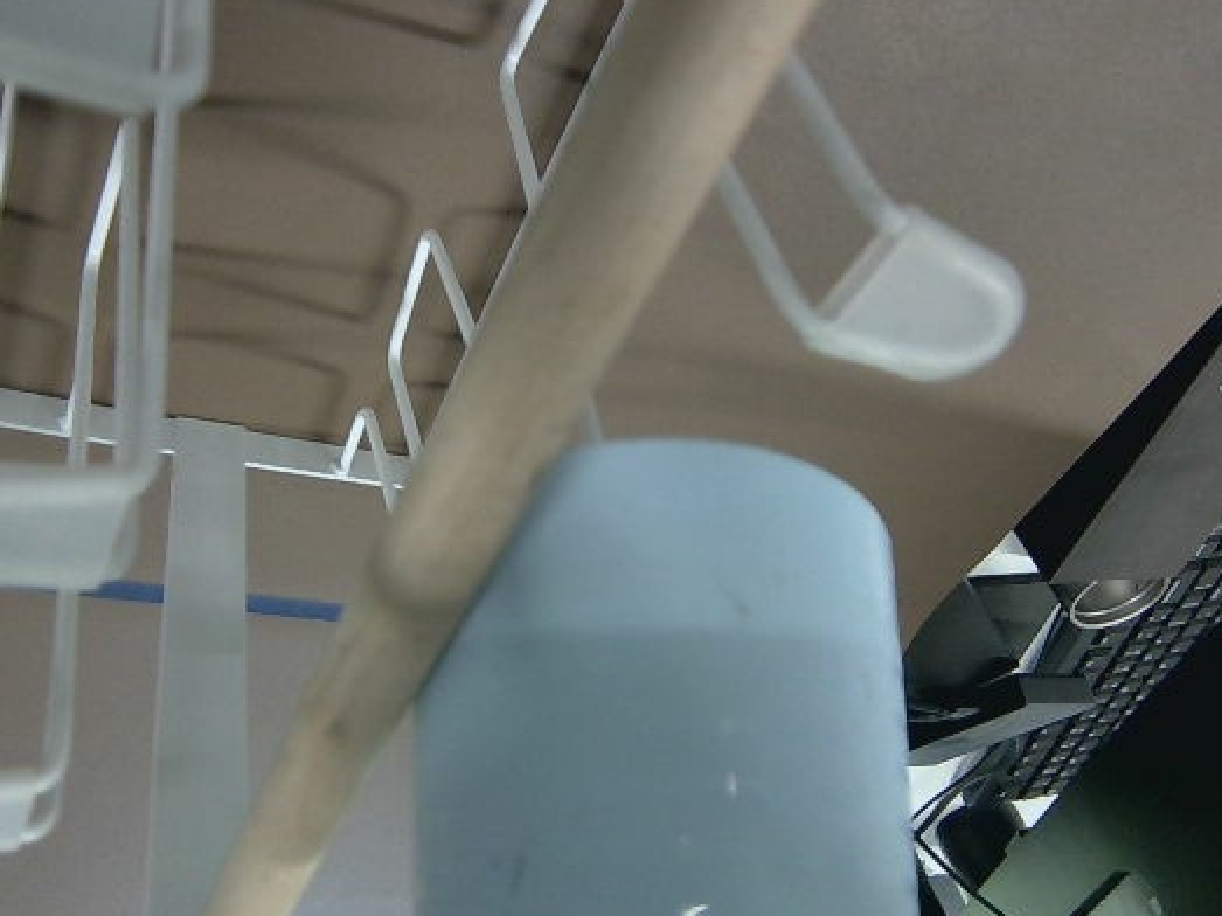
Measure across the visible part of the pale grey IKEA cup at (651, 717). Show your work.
Real size ≈ 5.8 cm
Edges: (419, 717), (903, 717)
Size in pixels = 903 − 419 = 484 px
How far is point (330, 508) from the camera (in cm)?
35.8
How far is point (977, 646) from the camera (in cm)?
62.0
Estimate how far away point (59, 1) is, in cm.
8.6
